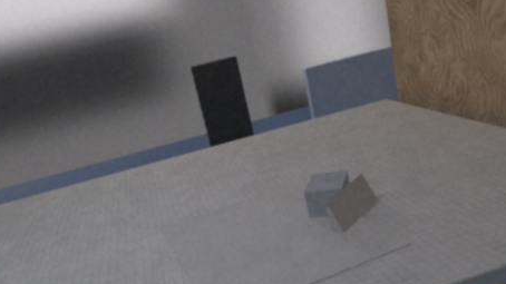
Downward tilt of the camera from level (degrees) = 14
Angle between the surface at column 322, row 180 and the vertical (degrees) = 90
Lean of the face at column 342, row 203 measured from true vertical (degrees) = 25
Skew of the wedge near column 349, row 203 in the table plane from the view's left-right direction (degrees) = 53
